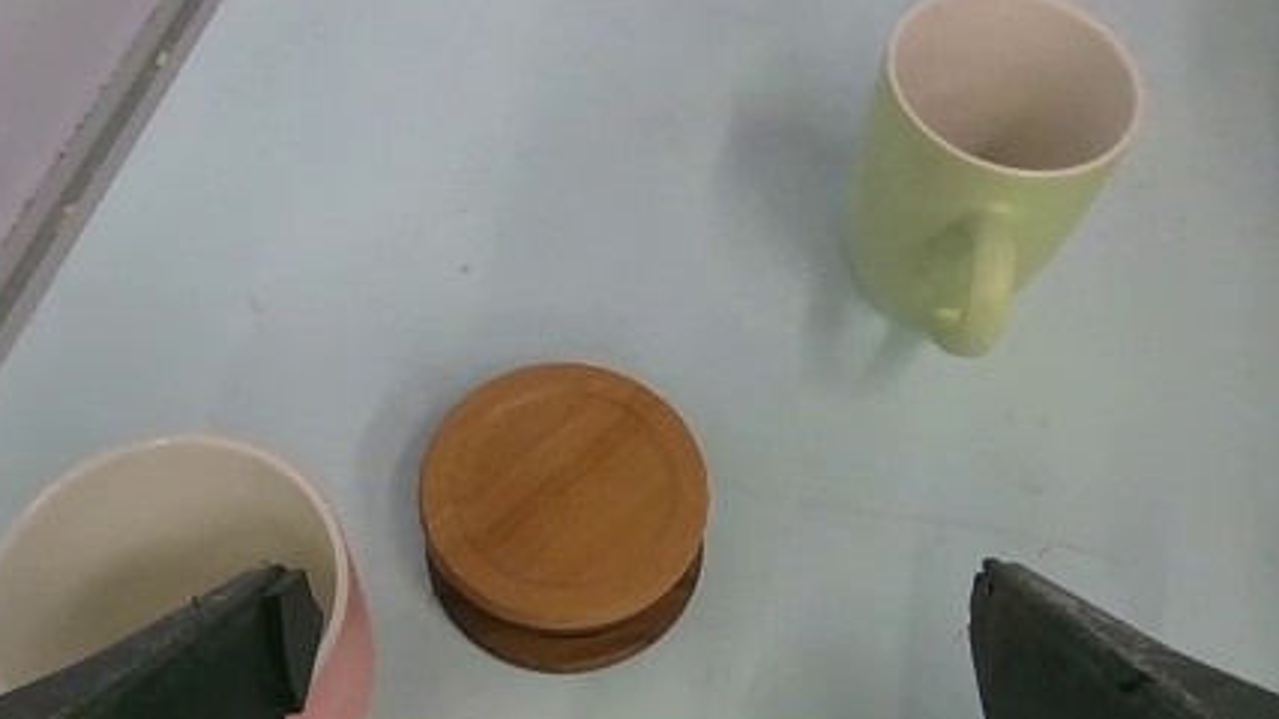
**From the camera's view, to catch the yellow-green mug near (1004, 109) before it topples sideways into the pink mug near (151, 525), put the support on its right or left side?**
left

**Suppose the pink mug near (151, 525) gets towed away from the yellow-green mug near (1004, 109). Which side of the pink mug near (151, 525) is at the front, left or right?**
left

